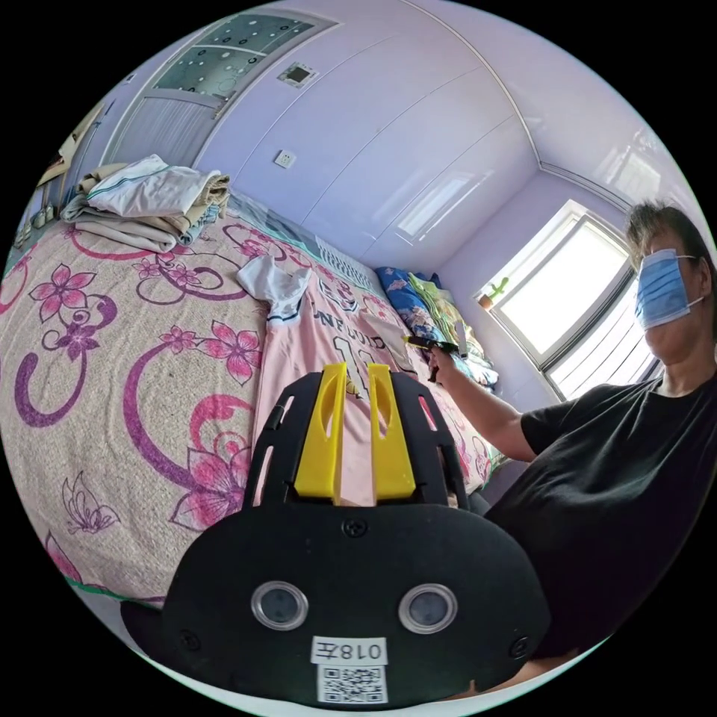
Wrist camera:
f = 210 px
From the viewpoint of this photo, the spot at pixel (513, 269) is 169 cm away.
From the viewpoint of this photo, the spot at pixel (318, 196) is 130 cm away.
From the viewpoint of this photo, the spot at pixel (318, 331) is 61 cm away.
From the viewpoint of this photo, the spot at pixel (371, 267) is 197 cm away.
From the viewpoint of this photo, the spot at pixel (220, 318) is 38 cm away.
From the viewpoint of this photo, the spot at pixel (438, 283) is 203 cm away.
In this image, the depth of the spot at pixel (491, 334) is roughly 168 cm.
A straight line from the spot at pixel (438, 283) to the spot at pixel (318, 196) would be 143 cm long.
